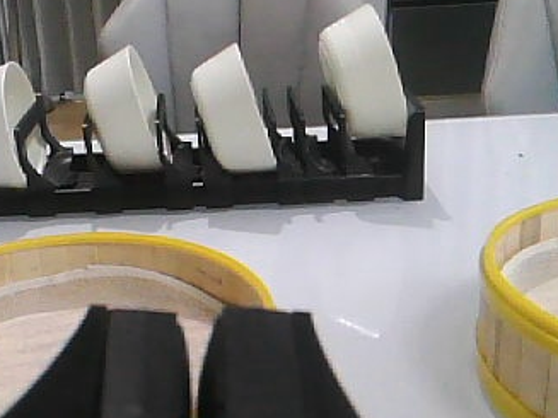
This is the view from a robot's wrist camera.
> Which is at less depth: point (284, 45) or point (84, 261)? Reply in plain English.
Point (84, 261) is in front.
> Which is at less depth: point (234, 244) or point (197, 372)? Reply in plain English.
Point (197, 372) is in front.
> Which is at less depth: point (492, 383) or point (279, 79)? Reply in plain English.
Point (492, 383) is in front.
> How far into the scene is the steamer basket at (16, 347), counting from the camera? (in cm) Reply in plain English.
46.0cm.
